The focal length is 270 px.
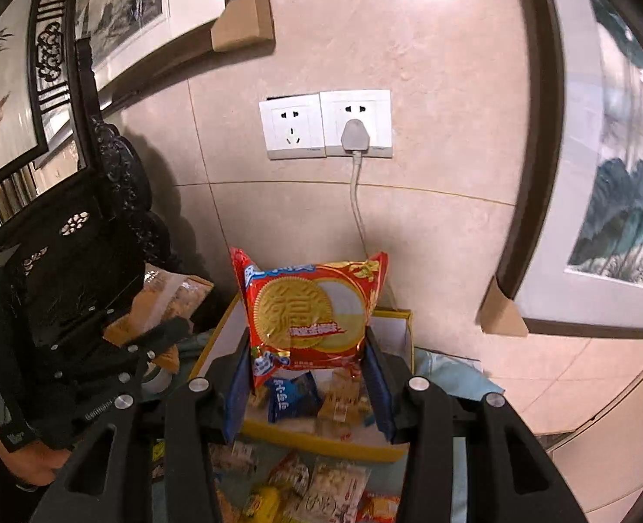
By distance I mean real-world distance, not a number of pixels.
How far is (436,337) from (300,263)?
0.951 feet

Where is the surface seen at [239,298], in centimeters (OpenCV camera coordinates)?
(-15.6, 7.0, 48.8)

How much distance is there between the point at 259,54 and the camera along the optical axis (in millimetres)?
262

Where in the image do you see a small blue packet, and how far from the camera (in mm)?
(292,397), 379 mm

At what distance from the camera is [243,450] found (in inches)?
12.78

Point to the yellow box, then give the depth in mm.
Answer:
(326, 444), 275 mm

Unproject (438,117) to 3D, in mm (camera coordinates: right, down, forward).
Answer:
(136, -165, 254)

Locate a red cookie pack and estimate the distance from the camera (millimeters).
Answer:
(308, 312), 97 millimeters

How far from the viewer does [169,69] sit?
0.911 feet

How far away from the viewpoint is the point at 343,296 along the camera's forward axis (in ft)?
0.325

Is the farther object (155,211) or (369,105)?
(155,211)

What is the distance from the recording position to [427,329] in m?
0.452

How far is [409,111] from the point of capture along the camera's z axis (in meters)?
0.262

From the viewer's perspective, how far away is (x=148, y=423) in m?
0.055

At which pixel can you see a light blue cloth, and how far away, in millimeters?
[443,364], 433 millimeters

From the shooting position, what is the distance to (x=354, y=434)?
1.148 ft

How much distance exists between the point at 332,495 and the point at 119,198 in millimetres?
614

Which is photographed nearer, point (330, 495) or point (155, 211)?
point (330, 495)

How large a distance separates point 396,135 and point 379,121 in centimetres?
2.7

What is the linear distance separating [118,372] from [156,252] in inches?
15.89

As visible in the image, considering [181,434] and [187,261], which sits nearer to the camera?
[181,434]
